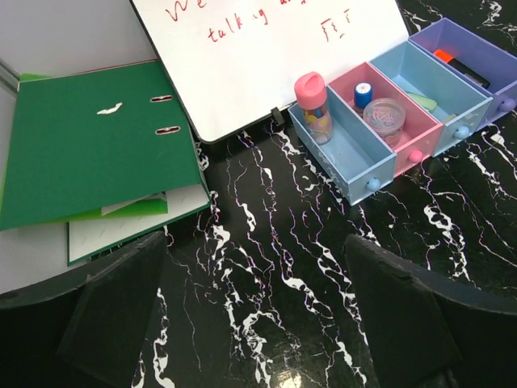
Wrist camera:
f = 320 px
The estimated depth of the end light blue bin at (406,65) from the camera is 52 cm.
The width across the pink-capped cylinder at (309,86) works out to 4 cm.
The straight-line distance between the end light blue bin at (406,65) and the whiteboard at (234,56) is 29 cm.
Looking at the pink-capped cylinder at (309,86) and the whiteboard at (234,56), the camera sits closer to the pink-capped cylinder.
